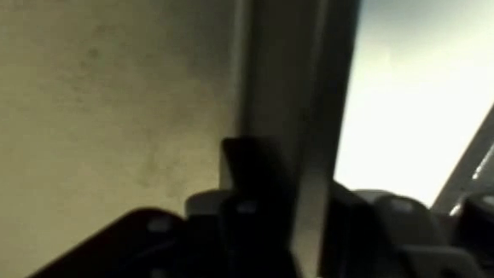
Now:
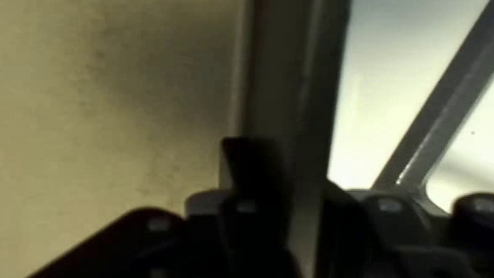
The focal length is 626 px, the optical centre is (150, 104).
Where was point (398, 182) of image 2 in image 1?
[475, 177]
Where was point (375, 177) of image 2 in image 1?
[450, 172]
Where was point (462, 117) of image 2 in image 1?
out of view
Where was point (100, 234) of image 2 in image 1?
on the gripper
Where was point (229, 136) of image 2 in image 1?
moved
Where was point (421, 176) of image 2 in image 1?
out of view
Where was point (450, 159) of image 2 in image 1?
out of view
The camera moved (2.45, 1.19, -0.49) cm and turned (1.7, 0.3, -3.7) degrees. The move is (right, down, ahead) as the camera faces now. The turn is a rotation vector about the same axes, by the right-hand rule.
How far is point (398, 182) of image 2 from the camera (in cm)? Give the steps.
Same point in image 1: (475, 177)
Lens distortion: small
Without the rotation = (475, 177) rotated by (-1.7, -0.3, 3.7) degrees = (466, 216)
Shift in x = 466 - 398 = 68 px
Pixels from centre = 466 - 150 = 316 px
Depth = (focal length * move right - pixels from centre * move ahead) / shift = (626 * 2.45 - 316 * (-0.49)) / 68 = (1533.7 - (-154.84)) / 68 = 1688.54 / 68 = 24.8 cm
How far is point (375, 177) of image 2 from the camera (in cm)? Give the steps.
Same point in image 1: (450, 172)
Lens distortion: small
Without the rotation = (450, 172) rotated by (-1.7, -0.3, 3.7) degrees = (442, 210)
Shift in x = 442 - 375 = 67 px
Pixels from centre = 442 - 150 = 292 px
Depth = (focal length * move right - pixels from centre * move ahead) / shift = (626 * 2.45 - 292 * (-0.49)) / 67 = (1533.7 - (-143.08)) / 67 = 1676.78 / 67 = 25.0 cm
